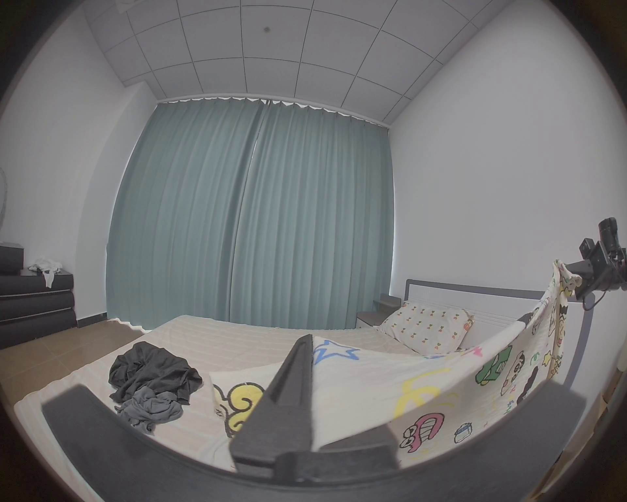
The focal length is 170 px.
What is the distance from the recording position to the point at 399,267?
168.9 cm

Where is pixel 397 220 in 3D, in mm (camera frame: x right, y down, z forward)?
(964, -344, 1788)

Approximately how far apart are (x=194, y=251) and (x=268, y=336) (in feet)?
3.553

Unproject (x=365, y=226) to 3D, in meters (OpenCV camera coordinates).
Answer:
(0.579, -0.265, 1.790)

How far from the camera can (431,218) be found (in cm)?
128.1

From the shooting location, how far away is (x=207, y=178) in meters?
1.486

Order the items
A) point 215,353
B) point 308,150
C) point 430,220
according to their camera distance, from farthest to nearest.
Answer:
point 308,150
point 430,220
point 215,353

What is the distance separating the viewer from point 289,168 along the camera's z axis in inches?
65.36

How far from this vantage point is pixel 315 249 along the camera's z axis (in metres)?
1.665

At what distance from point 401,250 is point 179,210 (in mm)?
2350

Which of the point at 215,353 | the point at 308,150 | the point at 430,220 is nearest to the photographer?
the point at 215,353

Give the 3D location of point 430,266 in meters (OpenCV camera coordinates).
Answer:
(0.997, 0.131, 1.255)

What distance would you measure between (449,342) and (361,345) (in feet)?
1.823

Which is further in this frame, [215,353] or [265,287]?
[265,287]

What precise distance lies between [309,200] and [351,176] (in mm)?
584

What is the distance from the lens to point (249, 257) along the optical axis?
4.994 ft

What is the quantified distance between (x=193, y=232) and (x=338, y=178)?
1.605 metres

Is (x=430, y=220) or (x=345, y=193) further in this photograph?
(x=345, y=193)

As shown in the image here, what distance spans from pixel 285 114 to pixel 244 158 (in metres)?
0.806

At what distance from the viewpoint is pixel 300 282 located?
161.8 cm

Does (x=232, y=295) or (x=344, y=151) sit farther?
(x=344, y=151)

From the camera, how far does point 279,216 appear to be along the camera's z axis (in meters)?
1.615

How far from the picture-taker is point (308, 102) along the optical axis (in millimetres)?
1717
